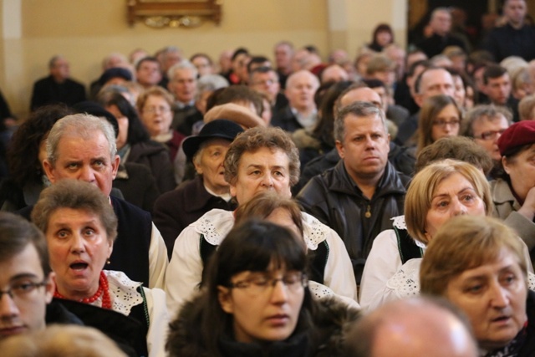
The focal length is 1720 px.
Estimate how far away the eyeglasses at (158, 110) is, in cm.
1438.6
